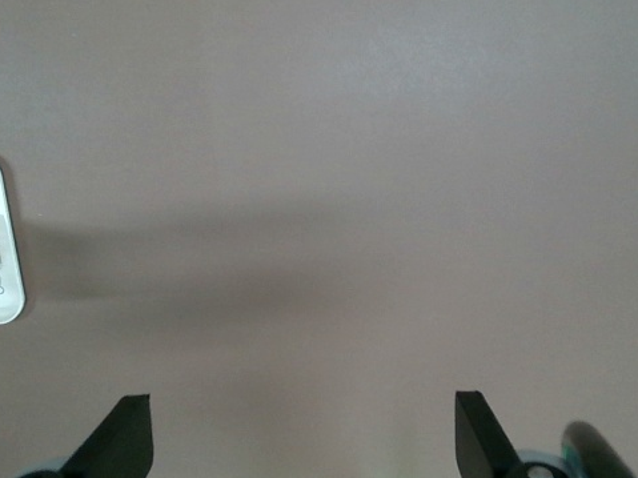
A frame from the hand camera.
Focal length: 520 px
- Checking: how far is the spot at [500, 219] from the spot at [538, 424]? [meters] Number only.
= 0.288
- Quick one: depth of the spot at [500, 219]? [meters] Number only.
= 0.629
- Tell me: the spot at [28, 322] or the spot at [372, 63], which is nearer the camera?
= spot at [372, 63]
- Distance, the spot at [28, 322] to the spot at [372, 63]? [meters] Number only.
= 0.548
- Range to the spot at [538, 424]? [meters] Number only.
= 0.689
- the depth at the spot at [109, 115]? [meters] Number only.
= 0.619
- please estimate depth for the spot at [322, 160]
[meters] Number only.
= 0.621
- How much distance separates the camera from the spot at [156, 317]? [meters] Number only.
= 0.675
